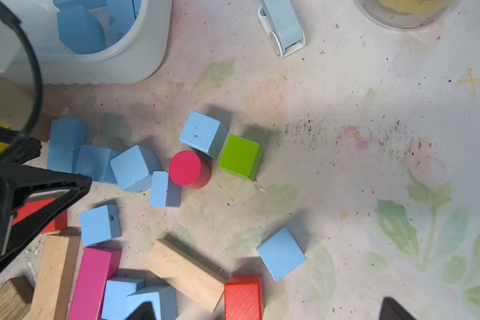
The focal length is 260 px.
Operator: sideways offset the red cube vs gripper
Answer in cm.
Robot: 1.6 to the left
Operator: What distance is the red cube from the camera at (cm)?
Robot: 20.6
